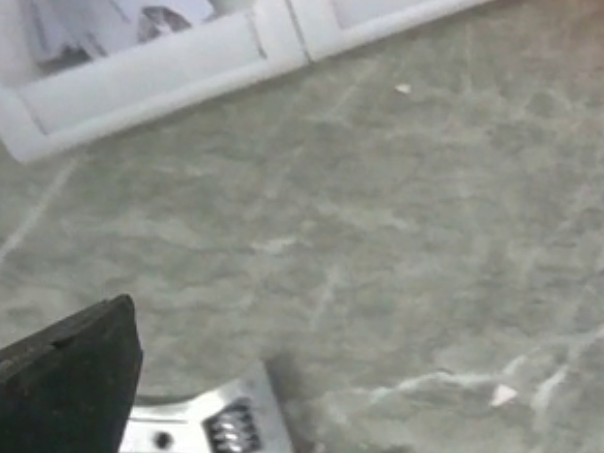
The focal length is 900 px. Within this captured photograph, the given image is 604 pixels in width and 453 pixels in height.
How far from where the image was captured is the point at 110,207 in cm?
38.9

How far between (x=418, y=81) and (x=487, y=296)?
97 mm

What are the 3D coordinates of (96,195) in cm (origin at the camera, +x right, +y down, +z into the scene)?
(-8.4, -1.3, 39.1)

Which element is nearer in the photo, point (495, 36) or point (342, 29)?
point (342, 29)

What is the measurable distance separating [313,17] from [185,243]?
10.7 centimetres

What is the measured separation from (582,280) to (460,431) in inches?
3.03

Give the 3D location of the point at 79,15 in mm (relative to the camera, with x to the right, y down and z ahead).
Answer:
(-93, -91, 400)

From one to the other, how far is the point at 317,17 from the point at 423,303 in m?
0.119

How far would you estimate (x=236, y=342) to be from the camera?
0.366 m

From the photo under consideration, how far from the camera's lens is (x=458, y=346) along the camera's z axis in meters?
0.351

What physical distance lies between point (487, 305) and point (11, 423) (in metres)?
0.265

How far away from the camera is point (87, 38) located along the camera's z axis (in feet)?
1.302

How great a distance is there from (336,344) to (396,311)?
27 millimetres

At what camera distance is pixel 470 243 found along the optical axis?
0.360 m

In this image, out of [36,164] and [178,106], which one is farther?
[36,164]

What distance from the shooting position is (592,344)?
34.3cm

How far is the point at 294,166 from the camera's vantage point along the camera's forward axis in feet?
1.248

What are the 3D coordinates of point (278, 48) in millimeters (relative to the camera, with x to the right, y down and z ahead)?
(-8, -69, 353)

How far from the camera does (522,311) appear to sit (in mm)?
350

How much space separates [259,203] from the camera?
37.9 centimetres
